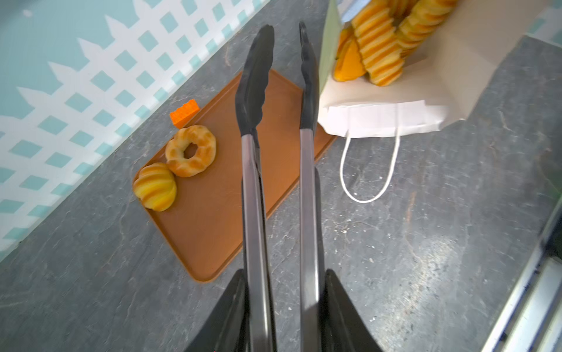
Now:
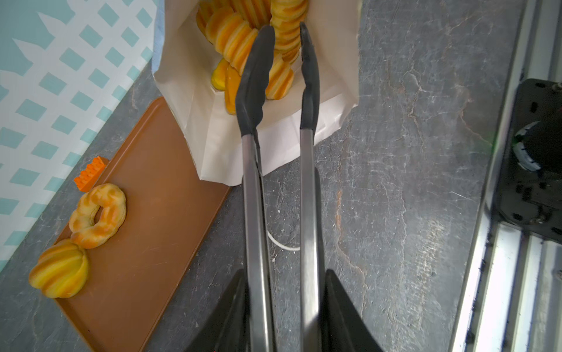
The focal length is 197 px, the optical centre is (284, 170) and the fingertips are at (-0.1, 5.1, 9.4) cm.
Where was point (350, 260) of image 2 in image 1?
[413, 250]
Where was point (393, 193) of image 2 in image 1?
[462, 207]
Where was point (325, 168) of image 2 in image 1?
[404, 169]
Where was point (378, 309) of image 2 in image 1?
[432, 293]
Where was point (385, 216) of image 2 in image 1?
[451, 224]
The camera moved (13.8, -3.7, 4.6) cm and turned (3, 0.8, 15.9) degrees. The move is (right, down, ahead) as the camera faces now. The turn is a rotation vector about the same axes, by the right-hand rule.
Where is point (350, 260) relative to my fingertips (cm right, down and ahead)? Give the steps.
In image 1: (413, 250)
Lens distortion: small
With the camera's turn undone = (413, 250) rotated by (-3, -0.8, -15.9) degrees = (430, 223)
Parallax in x = 430 - 350 = 80 px
Pixels from centre = 430 - 284 = 146 px
Depth = (focal length * move right - pixels from centre * move ahead) / parallax = (197 * 13.8 - 146 * 4.6) / 80 = (2718.6 - 671.6) / 80 = 2047 / 80 = 25.6 cm
Right of the camera ~ 8.5 cm
Down from the camera ~ 11.0 cm
From the fingertips = (right, down, depth) - fingertips = (8.5, 11.0, 25.6) - (-0.1, 5.1, 9.4) = (8.6, 5.9, 16.2) cm
Between the fingers? no
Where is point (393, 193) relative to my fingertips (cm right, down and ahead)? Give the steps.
In image 1: (462, 207)
Lens distortion: small
With the camera's turn undone = (462, 207) rotated by (-3, -0.8, -15.9) degrees = (463, 167)
Parallax in x = 463 - 393 = 70 px
Pixels from centre = 463 - 284 = 179 px
Depth = (focal length * move right - pixels from centre * move ahead) / parallax = (197 * 13.8 - 179 * 4.6) / 70 = (2718.6 - 823.4) / 70 = 1895.2 / 70 = 27.1 cm
Right of the camera ~ 14.9 cm
Down from the camera ~ 3.0 cm
From the fingertips = (right, down, depth) - fingertips = (14.9, 3.0, 27.1) - (-0.1, 5.1, 9.4) = (15.0, -2.1, 17.7) cm
Between the fingers? no
